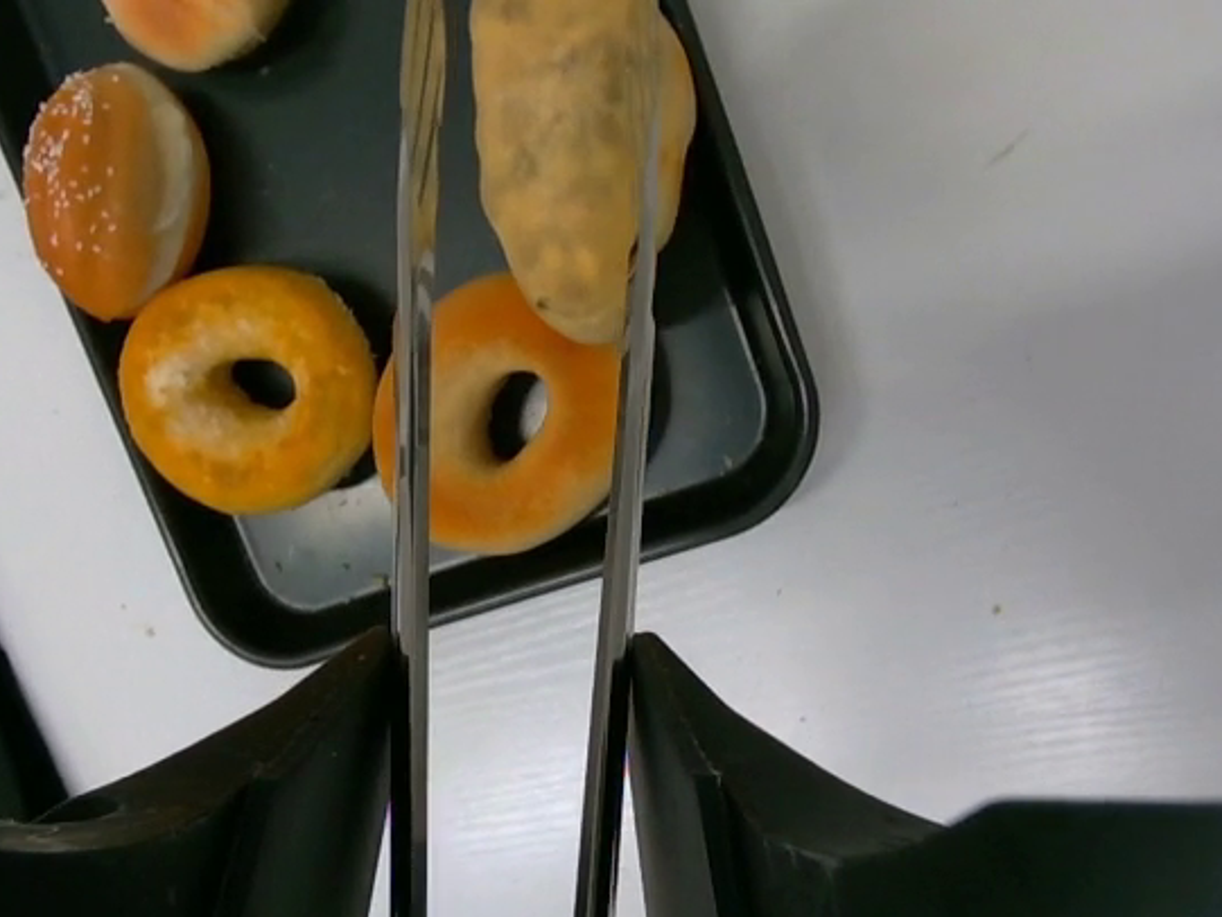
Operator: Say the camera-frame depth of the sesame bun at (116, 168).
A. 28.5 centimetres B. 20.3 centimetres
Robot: A.
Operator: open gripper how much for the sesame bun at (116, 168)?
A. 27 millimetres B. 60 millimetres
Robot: B.
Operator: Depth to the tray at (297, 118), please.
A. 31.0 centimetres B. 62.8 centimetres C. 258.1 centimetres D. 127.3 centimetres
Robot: A.
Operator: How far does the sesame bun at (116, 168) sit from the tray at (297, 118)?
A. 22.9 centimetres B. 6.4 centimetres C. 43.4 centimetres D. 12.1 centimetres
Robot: B.
